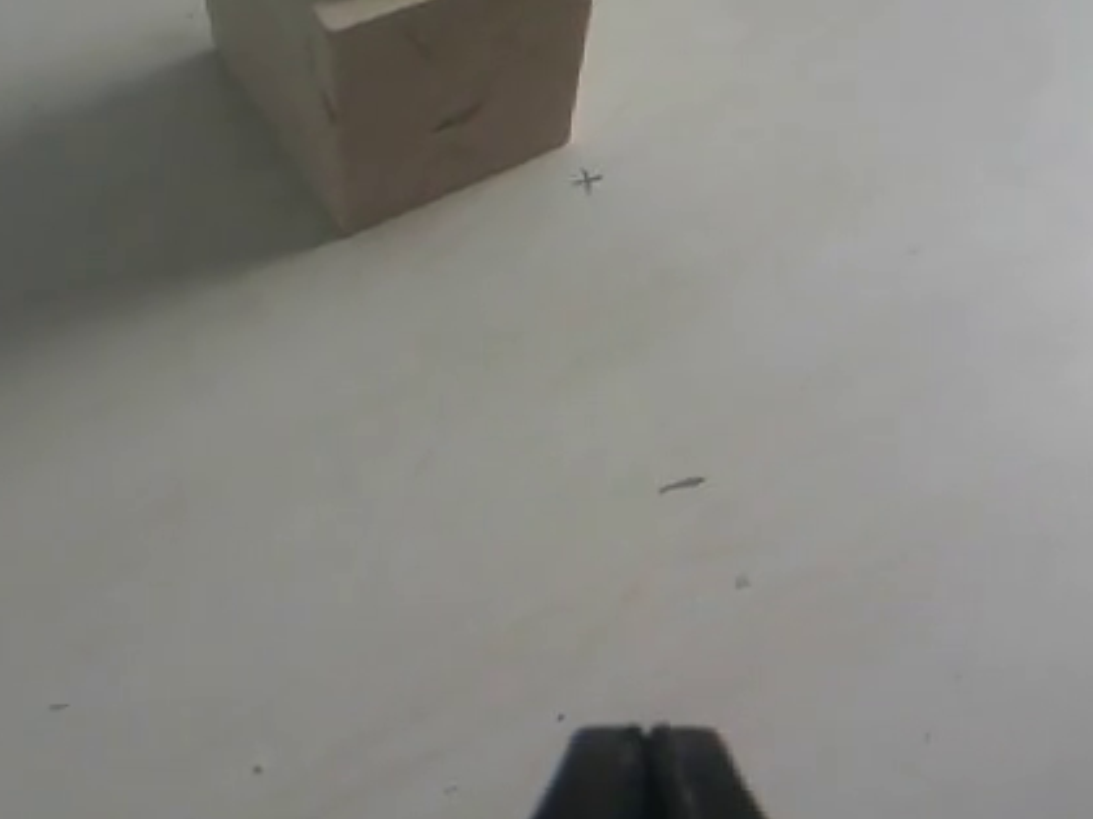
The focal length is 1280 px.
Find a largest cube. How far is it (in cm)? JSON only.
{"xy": [416, 89], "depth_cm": 33.3}
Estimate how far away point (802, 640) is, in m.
0.337
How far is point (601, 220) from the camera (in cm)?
38.8
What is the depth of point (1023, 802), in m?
0.327
